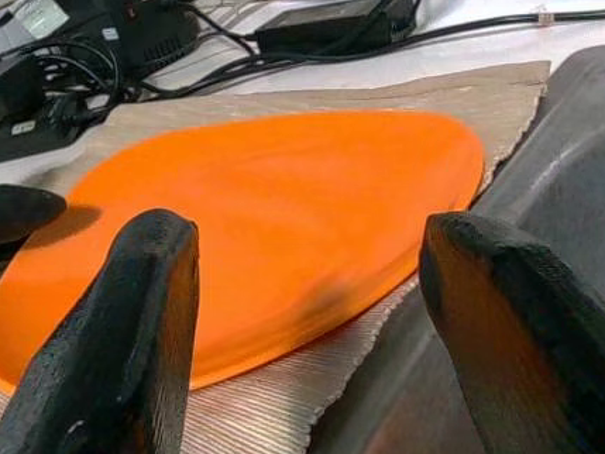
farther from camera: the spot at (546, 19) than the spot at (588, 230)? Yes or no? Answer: Yes
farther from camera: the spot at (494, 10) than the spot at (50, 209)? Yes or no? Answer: Yes
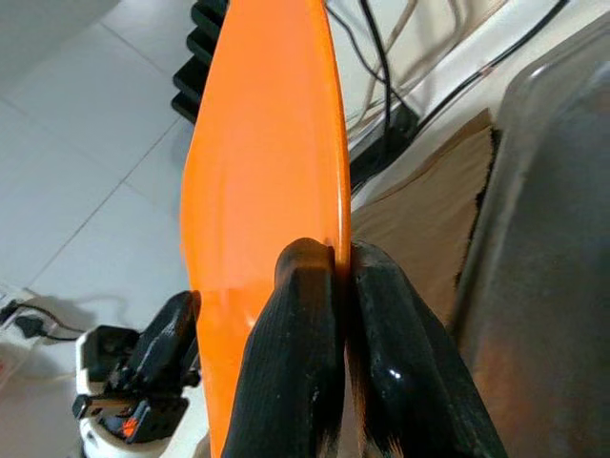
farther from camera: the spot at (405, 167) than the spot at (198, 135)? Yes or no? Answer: Yes
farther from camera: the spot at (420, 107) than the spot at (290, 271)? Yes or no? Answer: Yes
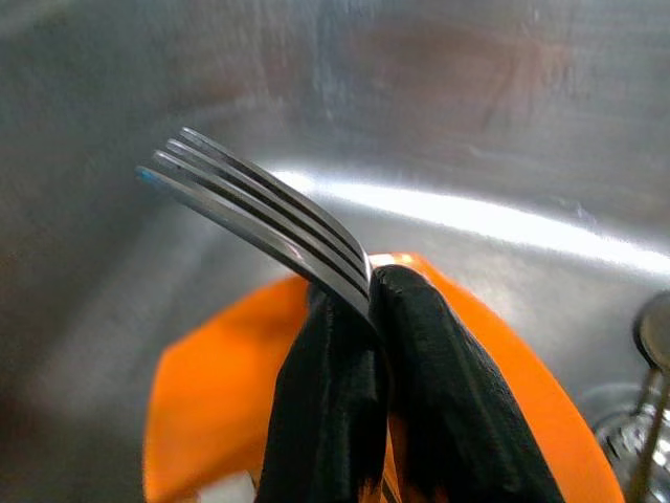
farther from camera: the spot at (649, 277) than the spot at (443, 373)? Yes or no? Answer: Yes
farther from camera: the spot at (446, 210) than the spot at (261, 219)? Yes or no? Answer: Yes
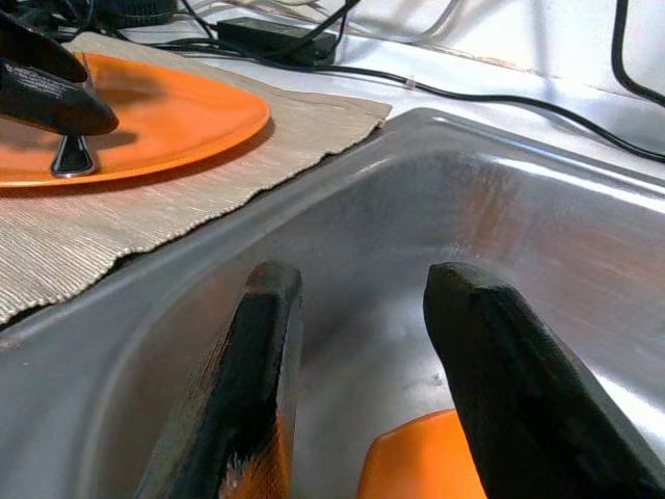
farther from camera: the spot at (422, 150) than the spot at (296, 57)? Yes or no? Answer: No
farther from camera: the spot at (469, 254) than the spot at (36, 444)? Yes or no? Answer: Yes
